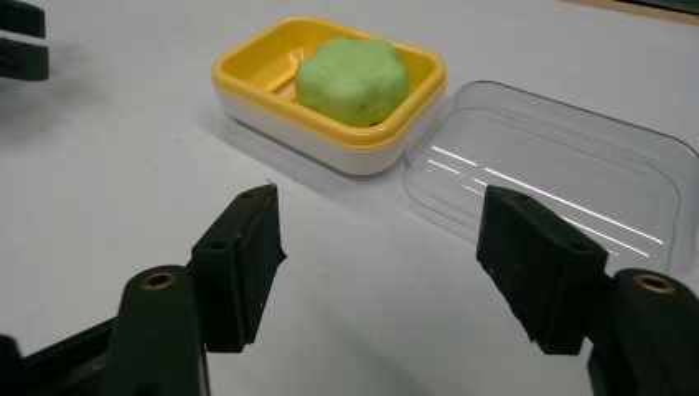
Operator: At which pixel can you see the green soap, and how far away, in centimeters? (Use "N/A" if it's out of view.)
Robot: (353, 78), 18.8 centimetres
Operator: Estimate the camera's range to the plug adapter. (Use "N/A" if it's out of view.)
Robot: N/A
Operator: distance camera pixel (271, 83)
Robot: 25.3 centimetres.
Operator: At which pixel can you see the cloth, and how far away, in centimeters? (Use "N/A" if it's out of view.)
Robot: N/A
